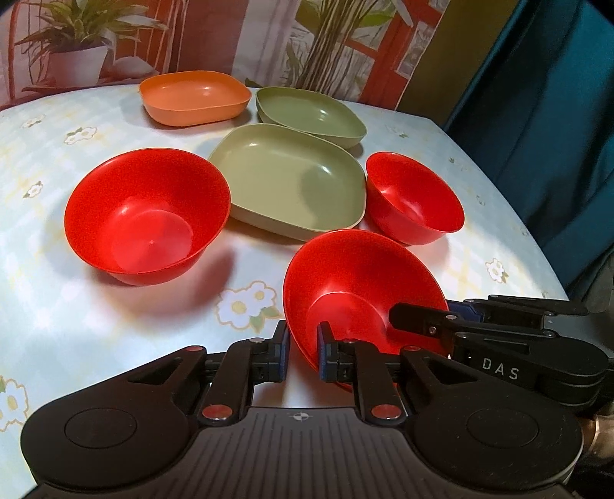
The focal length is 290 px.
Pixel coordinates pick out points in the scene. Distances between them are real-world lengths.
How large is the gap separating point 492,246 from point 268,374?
0.40m

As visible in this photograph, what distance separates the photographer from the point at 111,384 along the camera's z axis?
6.1 cm

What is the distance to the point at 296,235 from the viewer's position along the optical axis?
0.704ft

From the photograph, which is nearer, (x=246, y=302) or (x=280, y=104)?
(x=246, y=302)

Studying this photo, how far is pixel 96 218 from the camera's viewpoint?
166mm

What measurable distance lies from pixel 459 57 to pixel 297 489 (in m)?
0.76

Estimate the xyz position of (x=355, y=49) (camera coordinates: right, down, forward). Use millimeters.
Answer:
(109, -402, 434)

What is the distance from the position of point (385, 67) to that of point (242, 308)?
55.7 cm

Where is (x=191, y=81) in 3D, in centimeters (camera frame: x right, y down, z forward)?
(-15.5, -25.4, 33.1)

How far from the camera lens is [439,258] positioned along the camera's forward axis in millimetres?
290

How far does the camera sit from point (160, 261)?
0.18 m

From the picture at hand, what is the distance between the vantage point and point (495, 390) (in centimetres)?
5.7

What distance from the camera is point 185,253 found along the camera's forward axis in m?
0.19

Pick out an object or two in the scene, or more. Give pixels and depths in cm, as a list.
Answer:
- large red bowl (356, 284): 20.2 cm
- small red bowl (413, 197): 30.9 cm
- green plate (295, 177): 27.9 cm
- table (77, 314): 14.7 cm
- orange plate (193, 98): 32.9 cm

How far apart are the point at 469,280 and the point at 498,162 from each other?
482 millimetres

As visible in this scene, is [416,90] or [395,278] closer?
[395,278]

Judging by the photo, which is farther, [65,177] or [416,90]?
[416,90]

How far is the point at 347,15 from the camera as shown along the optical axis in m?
0.37
